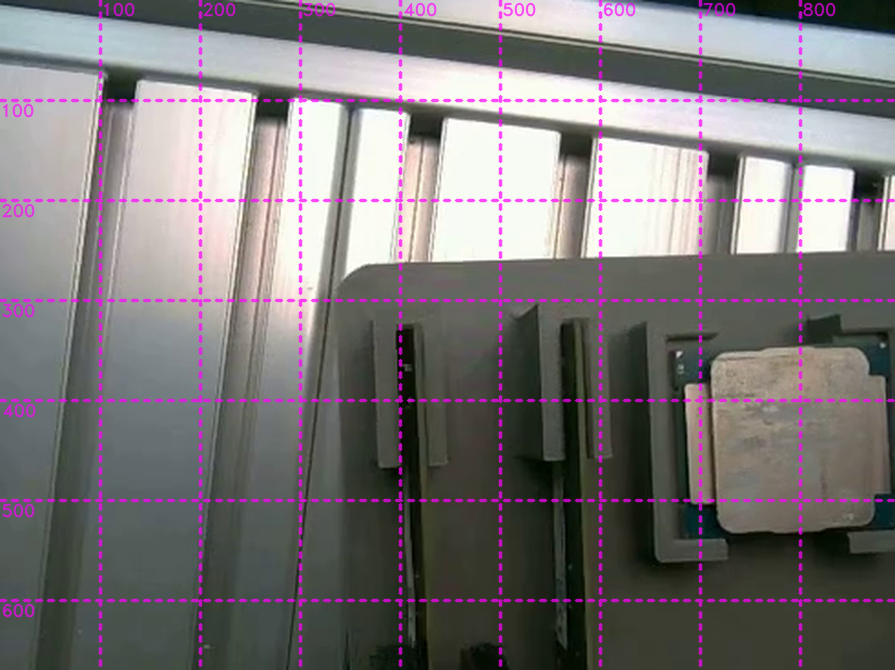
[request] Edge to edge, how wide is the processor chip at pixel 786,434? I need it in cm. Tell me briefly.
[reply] Around 4.2cm across.
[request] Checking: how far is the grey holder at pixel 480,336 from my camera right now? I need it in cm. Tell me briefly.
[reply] Close to 17.9cm.
